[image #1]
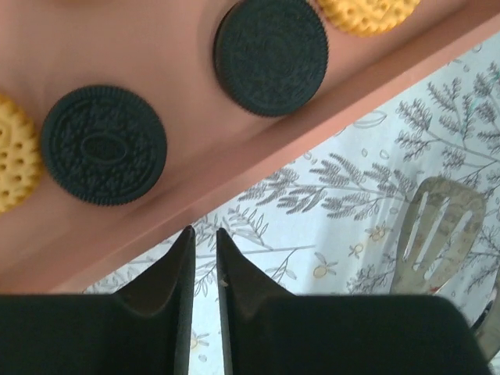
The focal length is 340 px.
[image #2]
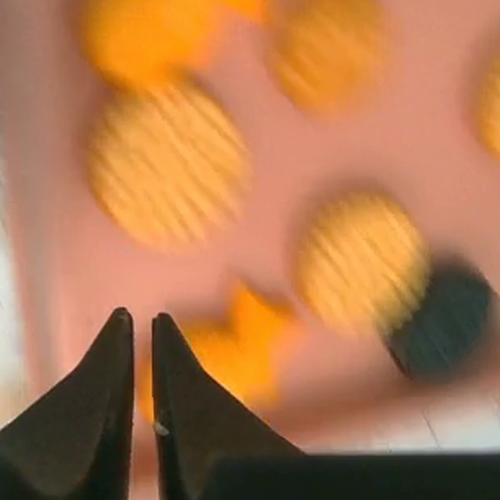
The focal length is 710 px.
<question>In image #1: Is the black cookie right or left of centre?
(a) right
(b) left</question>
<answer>(b) left</answer>
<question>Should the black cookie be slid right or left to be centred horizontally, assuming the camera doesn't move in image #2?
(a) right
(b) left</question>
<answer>(b) left</answer>
